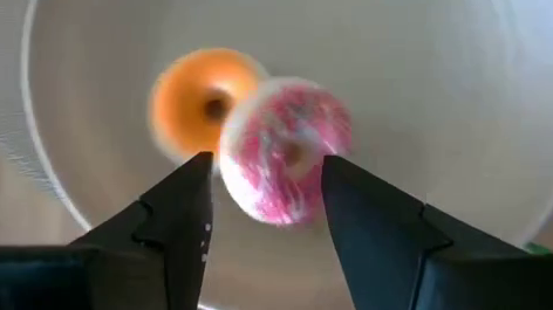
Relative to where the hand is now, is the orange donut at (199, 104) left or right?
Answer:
Left, I think.
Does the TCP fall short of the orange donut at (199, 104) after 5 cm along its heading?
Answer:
no
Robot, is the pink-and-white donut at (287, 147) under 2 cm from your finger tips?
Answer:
yes
